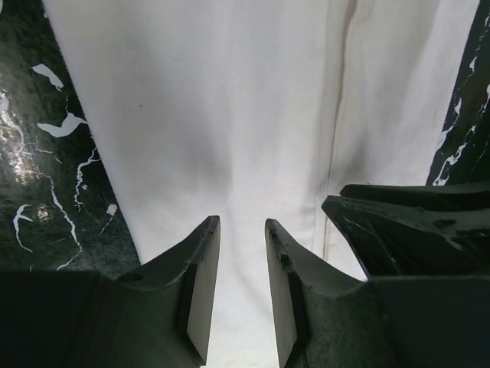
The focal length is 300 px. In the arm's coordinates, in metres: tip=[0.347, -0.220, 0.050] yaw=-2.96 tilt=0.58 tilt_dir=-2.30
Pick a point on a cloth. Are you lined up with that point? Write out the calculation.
Cloth: at (237, 110)
Spot straight below the gripper: (213, 190)
Gap right in the picture ≈ 0.015 m
Gap up in the picture ≈ 0.046 m
Picture right, in the arm's axes = (cos(yaw), sin(yaw)) = (cos(-2.96), sin(-2.96)) = (-0.984, -0.181)
Picture up, in the arm's axes = (-sin(yaw), cos(yaw)) = (0.181, -0.984)
Move = gap right × picture right + gap up × picture up = 0.015 × (-0.984, -0.181) + 0.046 × (0.181, -0.984) = (-0.006, -0.048) m
Goal = tip + move = (0.347, -0.220) + (-0.006, -0.048) = (0.341, -0.268) m
Distance to move = √((-0.006)² + (-0.048)²) = 0.048 m
Lined up (within 0.02 m)? 0.048 ≥ 0.02, so no
